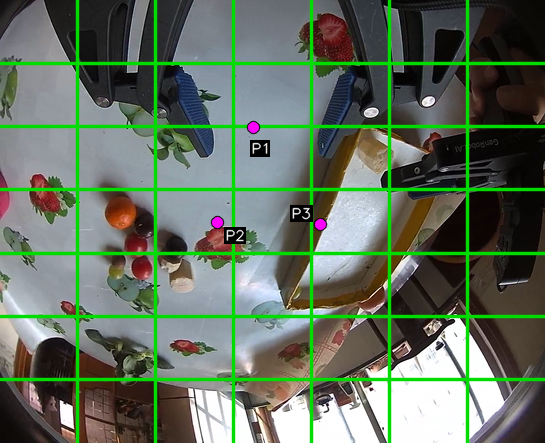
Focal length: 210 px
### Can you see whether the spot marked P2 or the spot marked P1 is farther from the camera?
The spot marked P2, by depth.

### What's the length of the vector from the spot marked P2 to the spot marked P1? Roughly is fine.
The distance is about 11 cm.

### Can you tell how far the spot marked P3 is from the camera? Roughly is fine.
I'd say 23 cm.

